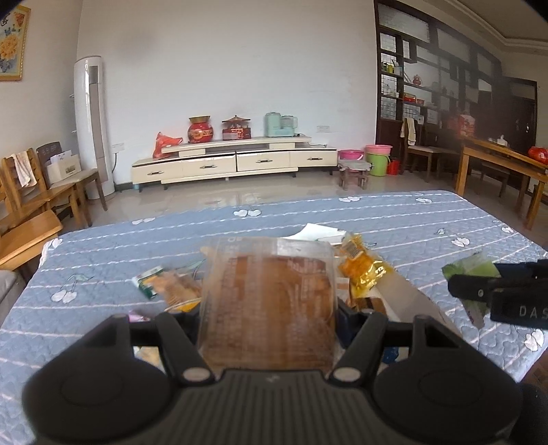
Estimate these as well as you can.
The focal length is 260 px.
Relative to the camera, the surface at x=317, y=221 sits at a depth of 0.57 meters.
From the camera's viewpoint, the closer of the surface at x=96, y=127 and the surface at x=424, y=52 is the surface at x=96, y=127.
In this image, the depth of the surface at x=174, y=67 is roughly 2.13 meters.
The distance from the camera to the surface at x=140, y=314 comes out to 0.32 meters.
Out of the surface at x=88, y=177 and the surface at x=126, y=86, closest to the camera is the surface at x=88, y=177.
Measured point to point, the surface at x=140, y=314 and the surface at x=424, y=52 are 4.30 meters apart.
